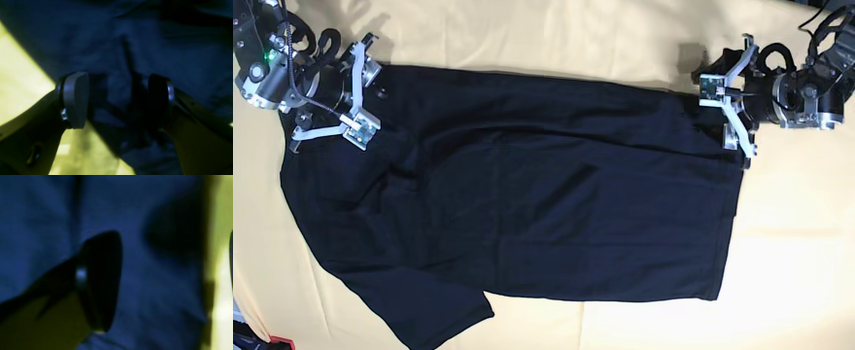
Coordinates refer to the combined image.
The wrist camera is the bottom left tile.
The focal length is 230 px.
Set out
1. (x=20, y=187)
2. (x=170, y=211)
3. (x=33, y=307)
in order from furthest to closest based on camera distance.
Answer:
(x=20, y=187) → (x=170, y=211) → (x=33, y=307)

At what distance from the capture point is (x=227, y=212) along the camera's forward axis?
115 mm

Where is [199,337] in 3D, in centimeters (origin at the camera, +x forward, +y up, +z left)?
(14.9, -5.1, -5.5)

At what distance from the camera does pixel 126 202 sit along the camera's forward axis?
0.142 metres

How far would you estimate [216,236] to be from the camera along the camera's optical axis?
0.400 feet

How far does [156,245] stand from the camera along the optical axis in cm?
13.9

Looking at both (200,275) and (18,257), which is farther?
(18,257)

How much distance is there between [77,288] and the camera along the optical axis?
3.45 inches

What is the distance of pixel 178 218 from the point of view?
0.414ft

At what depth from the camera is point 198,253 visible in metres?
0.128

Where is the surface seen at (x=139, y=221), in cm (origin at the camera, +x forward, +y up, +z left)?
(14.0, 2.5, -1.4)

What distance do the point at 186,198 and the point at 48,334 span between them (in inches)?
3.53

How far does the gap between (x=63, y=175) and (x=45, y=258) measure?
6.3cm

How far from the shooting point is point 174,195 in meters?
0.123

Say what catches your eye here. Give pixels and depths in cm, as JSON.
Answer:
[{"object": "T-shirt", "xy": [9, 202], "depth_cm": 18.7}]

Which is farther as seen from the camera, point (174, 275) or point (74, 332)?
point (174, 275)

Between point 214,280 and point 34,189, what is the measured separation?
5.20 inches

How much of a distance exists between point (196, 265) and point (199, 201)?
3.7cm
